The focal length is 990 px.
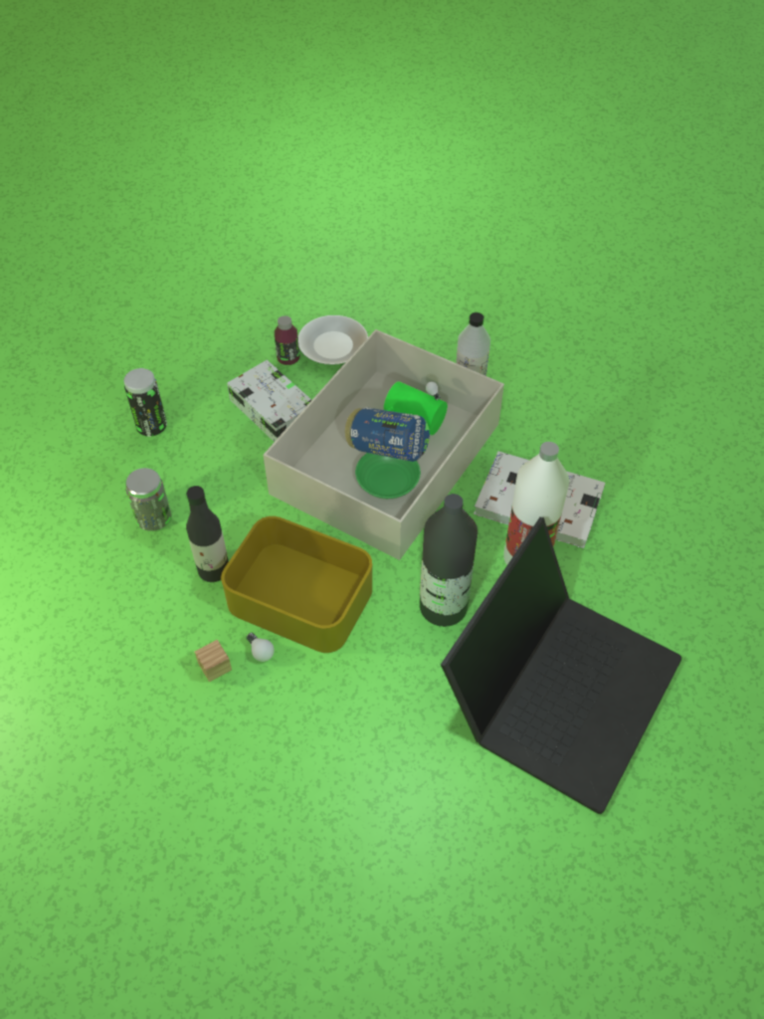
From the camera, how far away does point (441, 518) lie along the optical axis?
61.93 inches

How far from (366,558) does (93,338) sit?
89.5cm

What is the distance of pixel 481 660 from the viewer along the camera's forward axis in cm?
158.8

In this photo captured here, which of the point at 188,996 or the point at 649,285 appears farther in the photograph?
the point at 649,285

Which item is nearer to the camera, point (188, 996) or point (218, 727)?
point (188, 996)

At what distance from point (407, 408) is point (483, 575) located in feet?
1.28

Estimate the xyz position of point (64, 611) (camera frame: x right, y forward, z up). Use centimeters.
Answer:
(-57.3, 179.1, -18.4)

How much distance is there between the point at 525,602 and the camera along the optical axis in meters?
1.67

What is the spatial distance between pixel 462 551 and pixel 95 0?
8.242 ft

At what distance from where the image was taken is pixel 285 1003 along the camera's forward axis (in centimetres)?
140.4

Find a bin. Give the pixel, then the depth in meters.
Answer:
(298, 583), 1.824 meters

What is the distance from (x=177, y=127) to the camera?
2.72m

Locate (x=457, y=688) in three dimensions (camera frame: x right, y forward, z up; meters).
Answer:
(0.117, 1.543, -0.278)

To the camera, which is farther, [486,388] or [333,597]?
[486,388]

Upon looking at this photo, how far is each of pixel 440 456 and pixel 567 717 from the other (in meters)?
0.61

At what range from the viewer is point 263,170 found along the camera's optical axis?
2599 millimetres

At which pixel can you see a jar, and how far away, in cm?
(145, 402), 195.7 cm

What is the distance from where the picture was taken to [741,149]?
8.724 feet

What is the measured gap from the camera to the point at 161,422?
2.02 m
